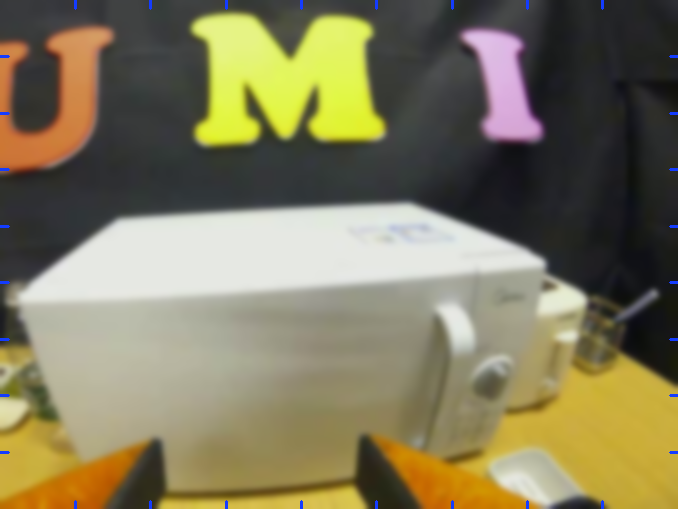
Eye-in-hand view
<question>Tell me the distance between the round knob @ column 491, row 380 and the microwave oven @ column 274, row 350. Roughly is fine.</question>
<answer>Best guess: 191 millimeters.</answer>
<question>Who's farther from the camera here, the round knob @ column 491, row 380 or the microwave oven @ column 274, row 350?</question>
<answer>I think the round knob.</answer>
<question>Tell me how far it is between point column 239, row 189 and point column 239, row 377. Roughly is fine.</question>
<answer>About 475 millimeters, straight-line.</answer>
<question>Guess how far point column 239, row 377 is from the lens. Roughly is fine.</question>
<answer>263 millimeters or so.</answer>
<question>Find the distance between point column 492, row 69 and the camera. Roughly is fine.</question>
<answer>Point column 492, row 69 sits about 755 millimeters away.</answer>
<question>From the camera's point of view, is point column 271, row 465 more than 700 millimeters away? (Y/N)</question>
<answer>N</answer>
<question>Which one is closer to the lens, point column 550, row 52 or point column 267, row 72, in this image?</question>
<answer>I'd say point column 267, row 72.</answer>
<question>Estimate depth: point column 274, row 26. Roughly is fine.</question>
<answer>It's roughly 631 millimeters from the lens.</answer>
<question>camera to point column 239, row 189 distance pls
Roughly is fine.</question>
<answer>The camera is 671 millimeters from point column 239, row 189.</answer>
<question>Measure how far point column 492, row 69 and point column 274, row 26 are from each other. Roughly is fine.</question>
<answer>I'd say 457 millimeters.</answer>
